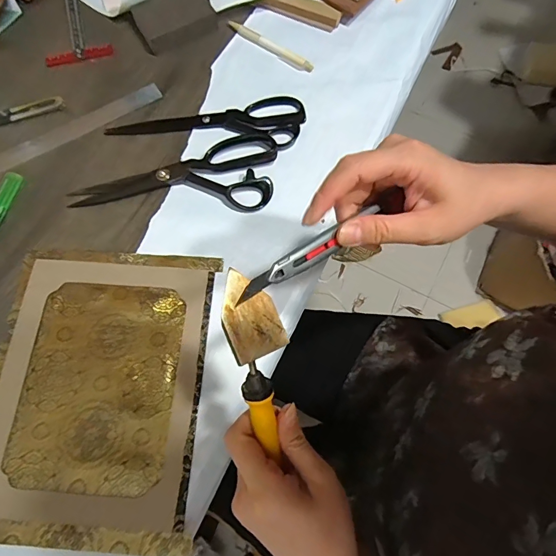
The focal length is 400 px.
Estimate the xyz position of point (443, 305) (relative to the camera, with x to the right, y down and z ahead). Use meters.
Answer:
(0.480, 0.078, 1.164)

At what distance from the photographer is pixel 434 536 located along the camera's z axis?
0.827 feet

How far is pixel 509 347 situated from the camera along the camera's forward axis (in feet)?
0.88

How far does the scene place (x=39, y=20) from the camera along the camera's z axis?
1.855 feet

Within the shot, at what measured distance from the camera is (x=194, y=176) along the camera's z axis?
1.545ft

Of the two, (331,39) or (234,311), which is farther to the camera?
(331,39)

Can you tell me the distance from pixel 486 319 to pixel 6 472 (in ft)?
3.72

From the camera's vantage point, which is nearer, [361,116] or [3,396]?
[3,396]

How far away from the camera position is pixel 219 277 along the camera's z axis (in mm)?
440

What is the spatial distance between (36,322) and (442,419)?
15.76 inches

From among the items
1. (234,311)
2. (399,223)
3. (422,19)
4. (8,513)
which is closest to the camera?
(234,311)

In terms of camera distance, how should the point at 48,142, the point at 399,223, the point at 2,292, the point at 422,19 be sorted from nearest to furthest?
the point at 399,223
the point at 2,292
the point at 48,142
the point at 422,19

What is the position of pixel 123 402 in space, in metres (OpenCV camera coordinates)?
(-0.153, 0.123, 0.398)

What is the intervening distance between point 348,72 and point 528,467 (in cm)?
48.6

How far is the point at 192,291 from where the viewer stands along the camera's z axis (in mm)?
436

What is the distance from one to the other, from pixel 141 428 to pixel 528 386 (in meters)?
0.33

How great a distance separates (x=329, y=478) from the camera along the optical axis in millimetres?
282

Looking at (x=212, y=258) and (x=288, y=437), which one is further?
(x=212, y=258)

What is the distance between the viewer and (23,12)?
574mm

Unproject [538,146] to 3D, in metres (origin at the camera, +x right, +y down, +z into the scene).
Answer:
(0.911, -0.461, 1.409)

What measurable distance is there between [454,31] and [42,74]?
1.45 metres

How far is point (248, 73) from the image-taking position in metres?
0.54

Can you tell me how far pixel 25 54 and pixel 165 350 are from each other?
1.506 feet
